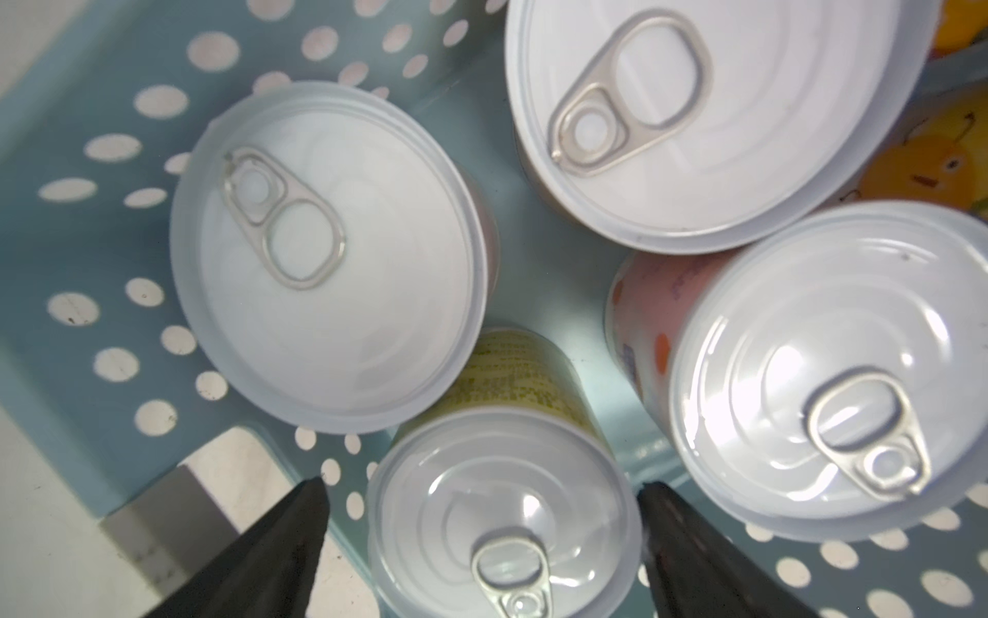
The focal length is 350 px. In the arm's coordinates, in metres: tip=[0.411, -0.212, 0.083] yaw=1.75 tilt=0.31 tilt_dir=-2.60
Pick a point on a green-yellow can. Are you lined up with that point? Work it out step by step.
Green-yellow can: pixel (503, 514)
Spot straight below the gripper: (485, 500)
Error right in the picture ≈ 0.006 m
Error up in the picture ≈ -0.002 m
Picture right, in the arm's axes = (cos(yaw), sin(yaw)) = (cos(1.75), sin(1.75)) = (-0.178, 0.984)
Picture up, in the arm's axes = (-sin(yaw), cos(yaw)) = (-0.984, -0.178)
Move = error right * picture right + error up * picture up = 0.006 * (-0.178, 0.984) + (-0.002) * (-0.984, -0.178) = (0.001, 0.006) m
Goal = tip + move = (0.411, -0.212) + (0.001, 0.006) = (0.412, -0.206) m
Length of the move = sqrt(0.001^2 + 0.006^2) = 0.006 m
Lined up (within 0.02 m)? 0.006 < 0.02, so yes
